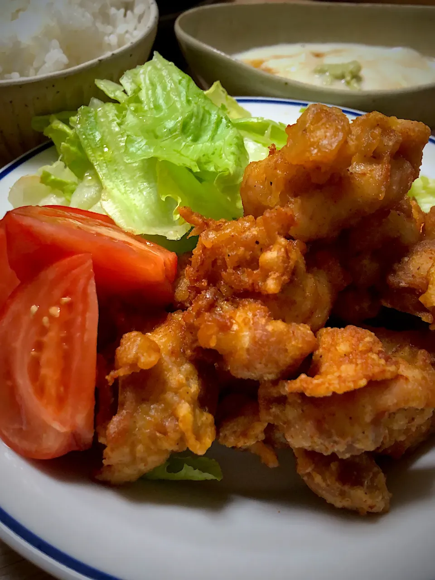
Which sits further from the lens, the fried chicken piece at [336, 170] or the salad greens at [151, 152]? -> the salad greens
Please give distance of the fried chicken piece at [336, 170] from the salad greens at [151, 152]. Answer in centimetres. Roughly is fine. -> 10 cm
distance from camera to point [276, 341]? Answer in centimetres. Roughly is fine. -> 22 cm
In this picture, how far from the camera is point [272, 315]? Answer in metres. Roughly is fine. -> 0.23 m
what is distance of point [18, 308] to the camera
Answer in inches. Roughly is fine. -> 9 in
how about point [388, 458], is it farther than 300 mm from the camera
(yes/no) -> no
